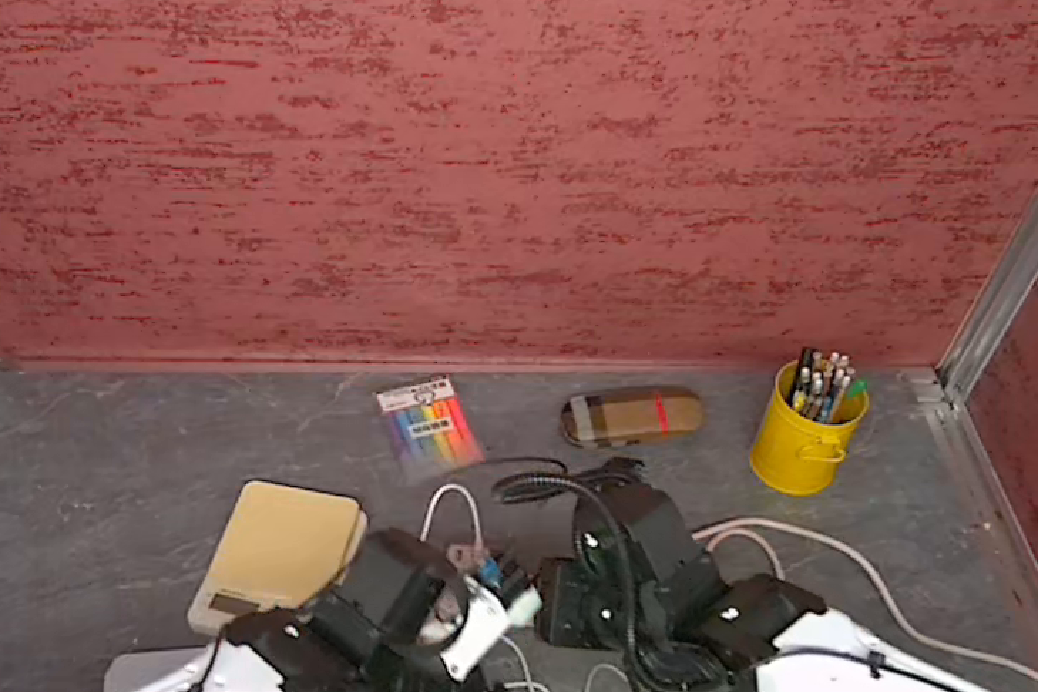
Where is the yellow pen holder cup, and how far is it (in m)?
(810, 412), 1.021 m
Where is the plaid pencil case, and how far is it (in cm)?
(652, 413), 114.5 cm
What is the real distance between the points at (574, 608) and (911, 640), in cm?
43.4
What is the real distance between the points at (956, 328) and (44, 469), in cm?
107.1
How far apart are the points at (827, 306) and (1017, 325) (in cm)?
21.2
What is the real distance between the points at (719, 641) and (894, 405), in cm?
73.8
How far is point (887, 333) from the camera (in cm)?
123.2
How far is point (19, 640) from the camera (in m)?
1.004
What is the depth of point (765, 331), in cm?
121.9
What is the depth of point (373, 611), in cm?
65.9
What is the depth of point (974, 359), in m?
1.236
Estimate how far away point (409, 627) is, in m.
0.683
